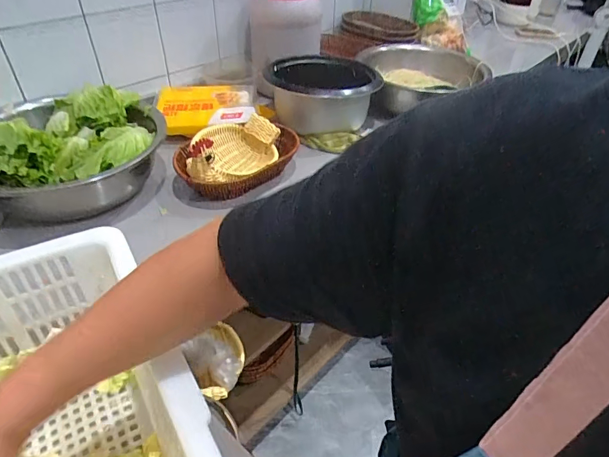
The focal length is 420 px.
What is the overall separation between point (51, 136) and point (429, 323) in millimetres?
709

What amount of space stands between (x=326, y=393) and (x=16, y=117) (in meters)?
1.027

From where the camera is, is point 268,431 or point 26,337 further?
point 268,431

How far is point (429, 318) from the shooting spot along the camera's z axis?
0.300 meters

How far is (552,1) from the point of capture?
1.746m

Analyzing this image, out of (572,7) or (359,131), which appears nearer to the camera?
(359,131)

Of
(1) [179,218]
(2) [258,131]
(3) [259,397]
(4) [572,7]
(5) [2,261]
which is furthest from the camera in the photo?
(4) [572,7]

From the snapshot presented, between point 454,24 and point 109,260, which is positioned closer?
point 109,260

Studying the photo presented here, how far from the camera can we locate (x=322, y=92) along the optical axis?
2.678 feet

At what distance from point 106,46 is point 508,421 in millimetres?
1250

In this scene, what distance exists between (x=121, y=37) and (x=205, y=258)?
0.997m

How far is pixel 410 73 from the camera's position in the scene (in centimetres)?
108.4

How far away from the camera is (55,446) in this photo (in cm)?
43.2

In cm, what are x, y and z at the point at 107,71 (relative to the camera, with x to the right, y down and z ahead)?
(-56.6, -45.4, 124.4)

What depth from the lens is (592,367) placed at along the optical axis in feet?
0.518

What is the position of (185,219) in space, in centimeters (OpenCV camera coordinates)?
(-19.4, -1.5, 69.6)

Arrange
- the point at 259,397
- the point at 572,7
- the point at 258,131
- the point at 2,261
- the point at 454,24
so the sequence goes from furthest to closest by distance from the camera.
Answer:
the point at 572,7, the point at 454,24, the point at 259,397, the point at 258,131, the point at 2,261

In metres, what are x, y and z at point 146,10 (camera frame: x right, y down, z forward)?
(-0.357, -0.494, 0.973)

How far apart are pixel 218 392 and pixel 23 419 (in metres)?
0.500

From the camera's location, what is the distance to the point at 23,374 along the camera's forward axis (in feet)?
0.970

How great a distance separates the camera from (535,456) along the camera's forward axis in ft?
0.581

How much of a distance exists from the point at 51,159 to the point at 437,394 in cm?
70.0

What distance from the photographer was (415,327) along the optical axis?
304 mm
